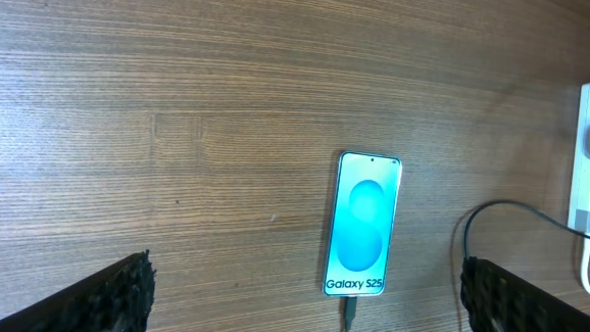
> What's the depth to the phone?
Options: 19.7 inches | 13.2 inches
13.2 inches
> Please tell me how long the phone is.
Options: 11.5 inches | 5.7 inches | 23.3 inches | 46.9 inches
5.7 inches
